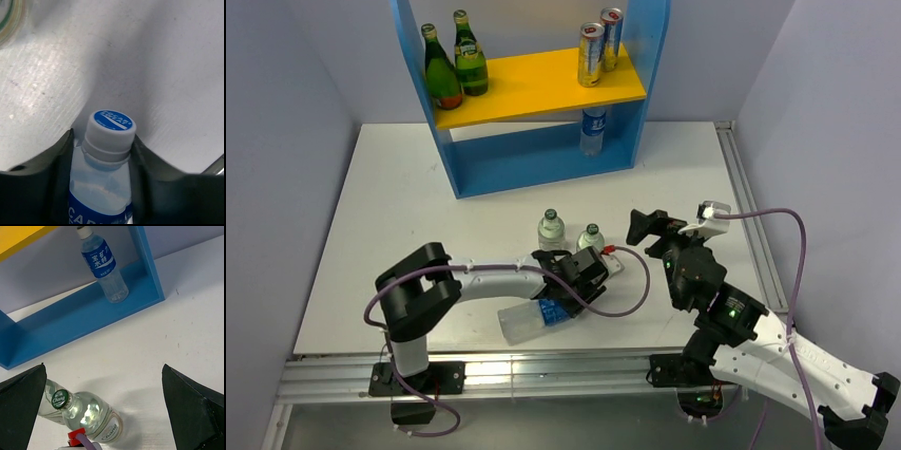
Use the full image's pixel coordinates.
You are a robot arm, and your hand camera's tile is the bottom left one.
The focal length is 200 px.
Within 5 cm, is the end effector aimed at the blue-labelled bottle @ (103, 267)?
No.
Determine if the end effector, advanced 20 cm along its pointing direction, would still be short of the blue-labelled bottle @ (103, 267).
Yes.
